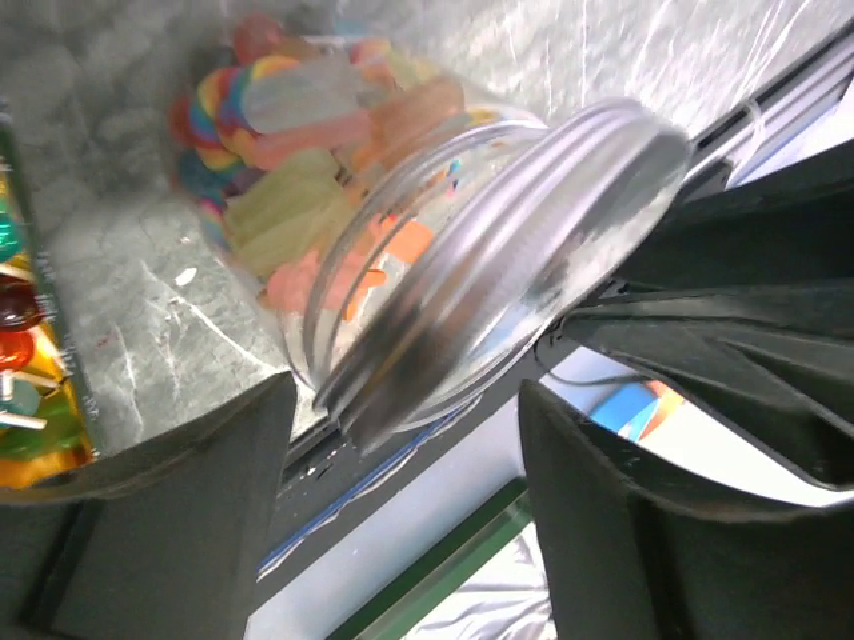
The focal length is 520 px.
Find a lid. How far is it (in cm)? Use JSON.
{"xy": [565, 214], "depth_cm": 9.0}
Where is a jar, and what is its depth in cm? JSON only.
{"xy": [404, 223], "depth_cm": 10.5}
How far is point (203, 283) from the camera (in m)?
0.193
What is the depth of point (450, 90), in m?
0.126
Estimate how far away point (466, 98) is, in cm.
12.4
